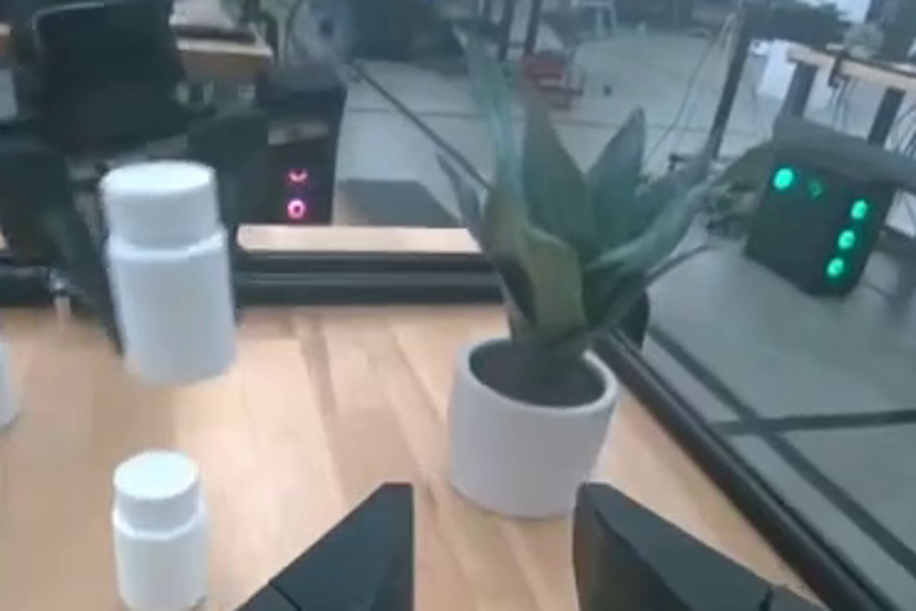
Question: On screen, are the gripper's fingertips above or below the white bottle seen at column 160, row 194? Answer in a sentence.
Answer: In the picture, the gripper's fingertips are below the white bottle seen at column 160, row 194.

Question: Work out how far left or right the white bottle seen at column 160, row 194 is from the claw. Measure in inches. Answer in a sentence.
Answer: Lining my fingers up with the white bottle seen at column 160, row 194 takes a sideways move of 4 in left.

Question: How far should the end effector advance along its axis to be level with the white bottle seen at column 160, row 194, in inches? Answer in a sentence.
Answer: The along-axis distance from the fingertips to the white bottle seen at column 160, row 194 works out to 6 in.

